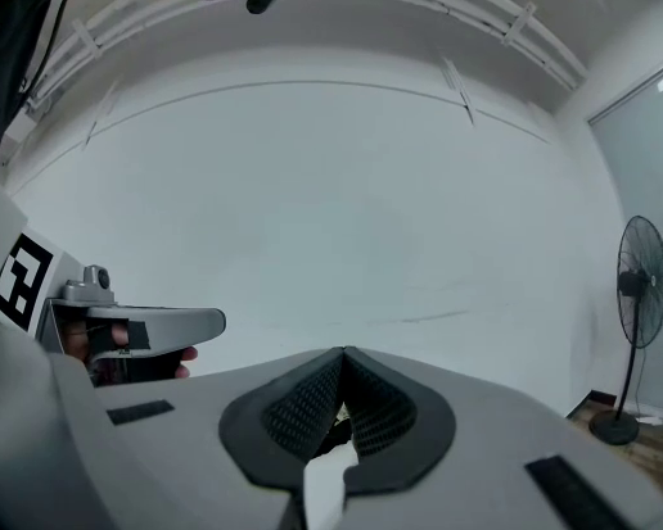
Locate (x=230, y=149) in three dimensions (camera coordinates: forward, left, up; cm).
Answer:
(68.0, 42.4, 47.1)

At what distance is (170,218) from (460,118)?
1.473 m

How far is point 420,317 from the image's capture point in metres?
0.647

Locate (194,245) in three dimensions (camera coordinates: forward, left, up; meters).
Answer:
(0.638, 0.506, 0.065)

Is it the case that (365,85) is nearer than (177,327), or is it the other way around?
(177,327)

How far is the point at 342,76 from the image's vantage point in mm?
744

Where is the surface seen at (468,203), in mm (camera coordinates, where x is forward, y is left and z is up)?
(701, -591, 263)

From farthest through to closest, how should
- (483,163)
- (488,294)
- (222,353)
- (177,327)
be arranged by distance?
(483,163), (488,294), (222,353), (177,327)

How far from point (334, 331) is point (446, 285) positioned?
44.7cm

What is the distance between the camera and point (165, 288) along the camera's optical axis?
2.025 feet

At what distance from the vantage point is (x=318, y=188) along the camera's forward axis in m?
0.678

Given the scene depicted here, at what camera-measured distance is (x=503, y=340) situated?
648 millimetres

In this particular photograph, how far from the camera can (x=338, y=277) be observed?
0.651 meters

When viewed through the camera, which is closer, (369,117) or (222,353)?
(222,353)

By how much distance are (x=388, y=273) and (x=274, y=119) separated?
80.1 centimetres

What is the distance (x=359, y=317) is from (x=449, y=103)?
1216 mm

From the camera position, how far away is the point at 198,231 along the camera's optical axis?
2.113 feet

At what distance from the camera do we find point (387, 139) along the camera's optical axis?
0.714m

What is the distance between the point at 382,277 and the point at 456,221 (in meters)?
0.403

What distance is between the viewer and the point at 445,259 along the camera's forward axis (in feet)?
2.205

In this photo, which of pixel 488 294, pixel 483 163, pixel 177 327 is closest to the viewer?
pixel 177 327

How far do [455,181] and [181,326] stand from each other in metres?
0.967

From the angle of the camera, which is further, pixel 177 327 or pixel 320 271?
pixel 320 271
